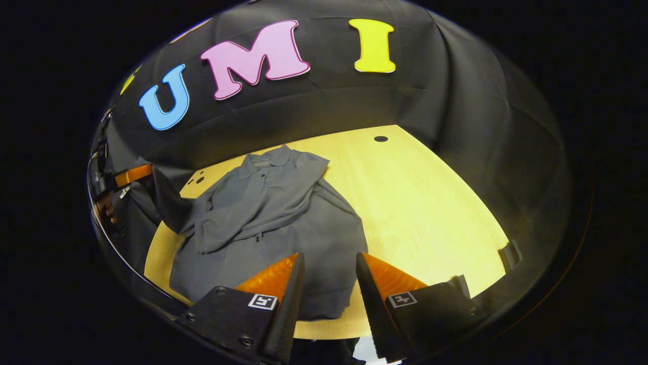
Looking at the surface at (285,286) and the surface at (224,134), the camera sits closer to the surface at (285,286).
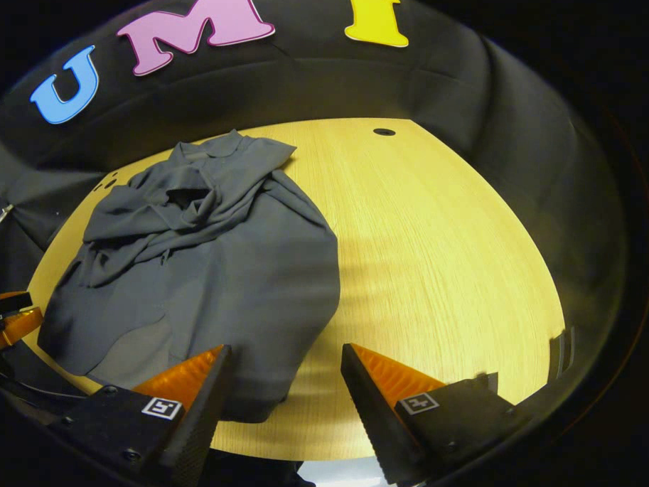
Looking at the surface at (194,375) and the surface at (409,240), the camera sits closer to the surface at (194,375).
